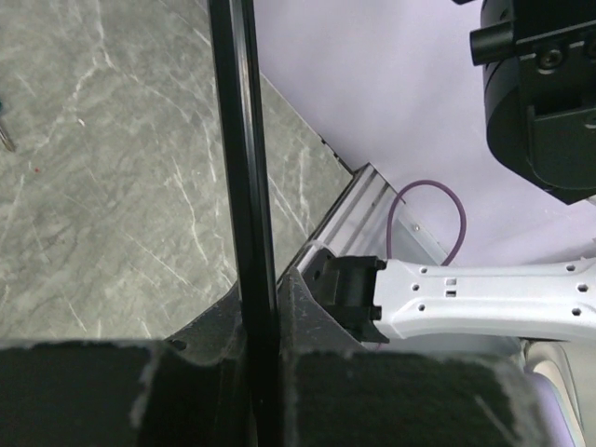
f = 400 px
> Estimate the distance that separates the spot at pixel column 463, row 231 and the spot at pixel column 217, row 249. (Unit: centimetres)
around 40 centimetres
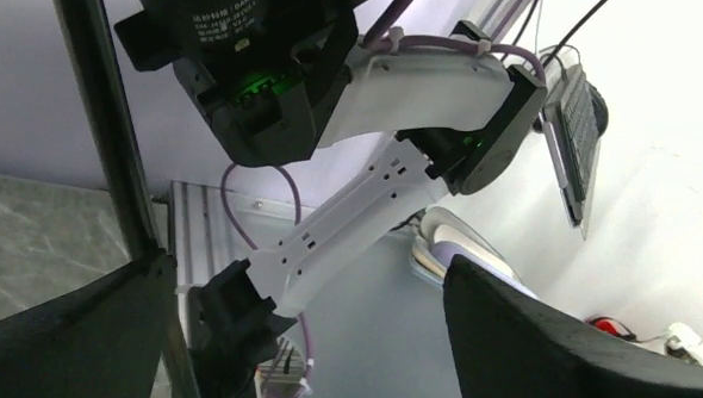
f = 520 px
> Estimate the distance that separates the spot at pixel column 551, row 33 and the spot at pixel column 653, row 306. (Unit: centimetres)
around 196 centimetres
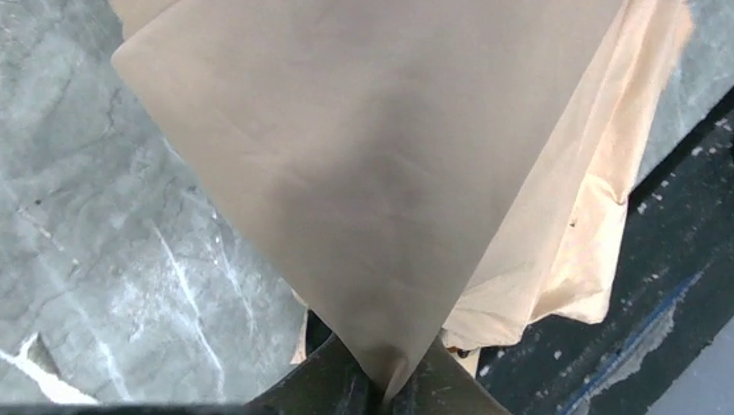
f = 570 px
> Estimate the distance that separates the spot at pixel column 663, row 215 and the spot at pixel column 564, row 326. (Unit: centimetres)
around 7 centimetres
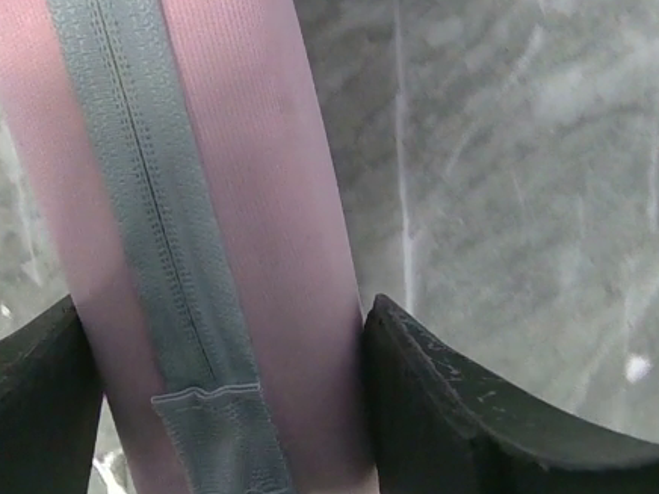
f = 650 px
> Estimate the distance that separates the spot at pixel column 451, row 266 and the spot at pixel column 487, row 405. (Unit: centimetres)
around 12 centimetres
